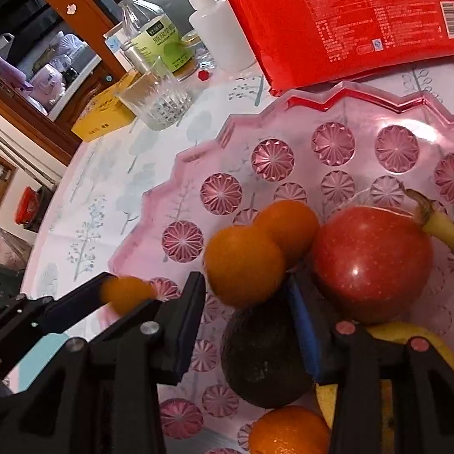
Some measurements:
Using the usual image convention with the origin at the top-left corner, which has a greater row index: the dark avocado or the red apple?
the dark avocado
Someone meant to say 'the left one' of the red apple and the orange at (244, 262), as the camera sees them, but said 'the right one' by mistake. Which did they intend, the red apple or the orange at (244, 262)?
the orange
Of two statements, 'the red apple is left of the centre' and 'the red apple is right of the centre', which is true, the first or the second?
the second
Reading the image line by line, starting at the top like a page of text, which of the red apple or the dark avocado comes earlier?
the red apple
